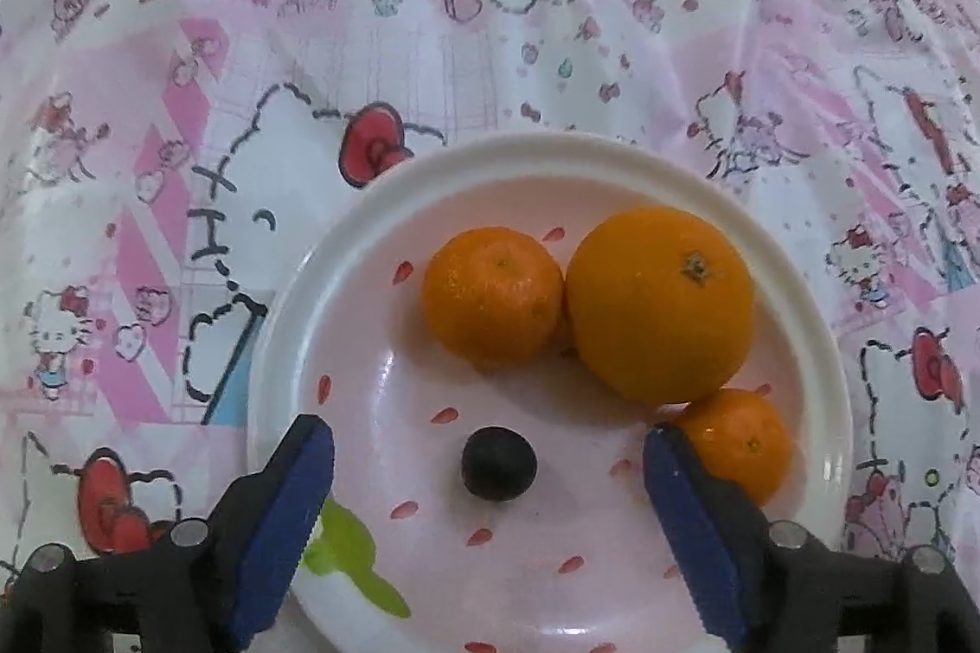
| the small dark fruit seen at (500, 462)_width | 2.3 cm. |
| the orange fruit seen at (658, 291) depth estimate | 14.0 cm. |
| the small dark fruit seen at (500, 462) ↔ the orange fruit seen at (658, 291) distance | 6.7 cm. |
